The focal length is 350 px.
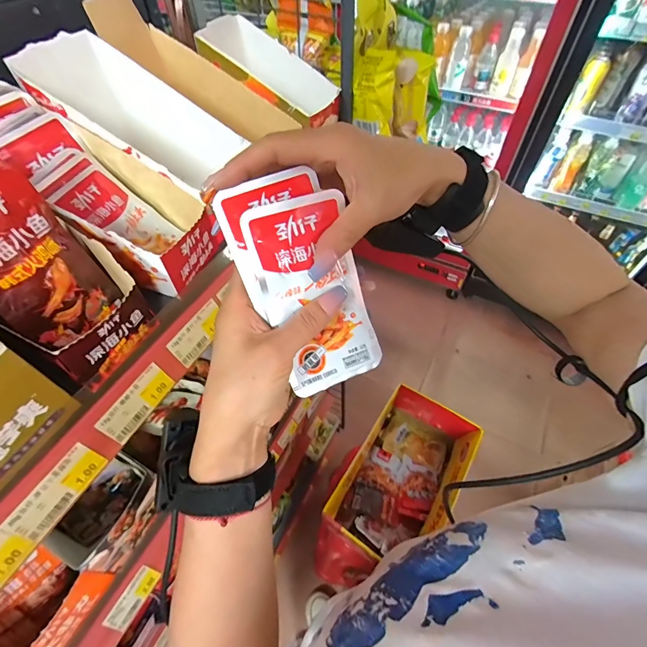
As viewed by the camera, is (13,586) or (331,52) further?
(331,52)

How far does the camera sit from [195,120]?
360mm

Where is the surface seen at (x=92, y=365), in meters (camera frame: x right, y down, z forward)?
(-0.160, 0.029, 0.245)

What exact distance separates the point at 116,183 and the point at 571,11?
147.6 centimetres

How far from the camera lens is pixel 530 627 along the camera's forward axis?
17.0 centimetres

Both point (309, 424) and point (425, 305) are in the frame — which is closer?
point (309, 424)

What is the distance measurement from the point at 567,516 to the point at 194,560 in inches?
9.43

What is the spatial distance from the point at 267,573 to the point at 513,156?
1.649 meters

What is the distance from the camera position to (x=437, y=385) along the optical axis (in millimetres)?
1676

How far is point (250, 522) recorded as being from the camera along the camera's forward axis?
22.9 centimetres

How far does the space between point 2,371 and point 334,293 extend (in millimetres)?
194

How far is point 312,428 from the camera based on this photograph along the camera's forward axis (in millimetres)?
1060

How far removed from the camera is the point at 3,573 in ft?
0.731

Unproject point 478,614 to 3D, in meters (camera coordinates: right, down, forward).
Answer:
(0.085, 0.158, 0.193)

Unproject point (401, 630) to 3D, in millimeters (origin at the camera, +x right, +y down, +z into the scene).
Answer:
(44, 173, 200)

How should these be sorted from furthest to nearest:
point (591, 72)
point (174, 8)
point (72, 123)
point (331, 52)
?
point (174, 8), point (591, 72), point (331, 52), point (72, 123)

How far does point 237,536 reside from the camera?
225 millimetres

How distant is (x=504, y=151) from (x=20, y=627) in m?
1.838

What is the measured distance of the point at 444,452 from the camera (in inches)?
35.80

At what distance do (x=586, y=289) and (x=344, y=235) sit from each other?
0.754 ft

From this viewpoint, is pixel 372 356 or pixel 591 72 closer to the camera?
pixel 372 356

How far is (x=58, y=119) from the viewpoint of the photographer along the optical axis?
11.75 inches

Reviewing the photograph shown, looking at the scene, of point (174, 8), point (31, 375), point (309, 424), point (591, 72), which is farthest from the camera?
point (174, 8)
